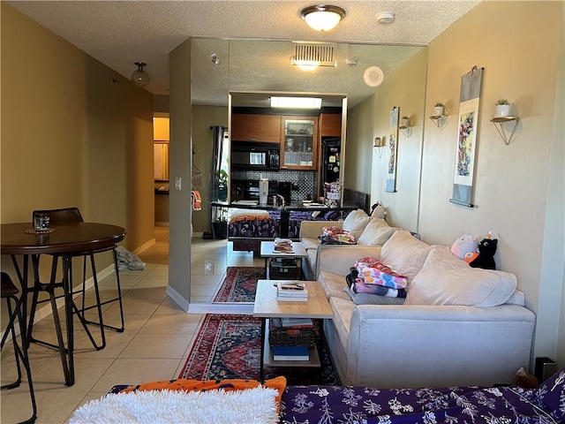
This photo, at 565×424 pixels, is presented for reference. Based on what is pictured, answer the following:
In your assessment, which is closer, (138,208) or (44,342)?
(44,342)

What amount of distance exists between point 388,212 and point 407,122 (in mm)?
854

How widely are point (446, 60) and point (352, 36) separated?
2.60 ft

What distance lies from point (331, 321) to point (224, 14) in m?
2.32

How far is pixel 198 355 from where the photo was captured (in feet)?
9.90

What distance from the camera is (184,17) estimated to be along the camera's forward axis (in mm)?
3213

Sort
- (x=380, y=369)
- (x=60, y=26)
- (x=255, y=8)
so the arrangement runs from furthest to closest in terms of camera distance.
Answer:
(x=60, y=26) → (x=255, y=8) → (x=380, y=369)

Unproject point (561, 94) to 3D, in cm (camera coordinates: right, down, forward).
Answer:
(136, -57, 208)

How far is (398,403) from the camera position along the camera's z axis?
1.62 metres

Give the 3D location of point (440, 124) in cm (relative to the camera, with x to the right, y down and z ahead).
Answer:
(126, -70, 343)

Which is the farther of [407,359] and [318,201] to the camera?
[318,201]

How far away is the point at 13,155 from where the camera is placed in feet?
10.5

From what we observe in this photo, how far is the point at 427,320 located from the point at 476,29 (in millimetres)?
1999

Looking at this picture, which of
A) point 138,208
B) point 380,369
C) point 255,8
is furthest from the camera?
point 138,208

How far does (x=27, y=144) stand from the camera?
11.1 feet

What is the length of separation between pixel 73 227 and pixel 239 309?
1617mm

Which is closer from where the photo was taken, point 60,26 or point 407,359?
point 407,359

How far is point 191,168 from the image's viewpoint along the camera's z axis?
3887 mm

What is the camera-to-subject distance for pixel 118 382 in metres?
2.62

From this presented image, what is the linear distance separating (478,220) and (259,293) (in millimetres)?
1517

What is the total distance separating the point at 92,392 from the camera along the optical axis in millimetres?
2506

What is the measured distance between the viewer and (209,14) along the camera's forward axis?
314 cm

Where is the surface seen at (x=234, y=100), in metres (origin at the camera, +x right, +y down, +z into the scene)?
(-0.43, -1.00, 3.83)
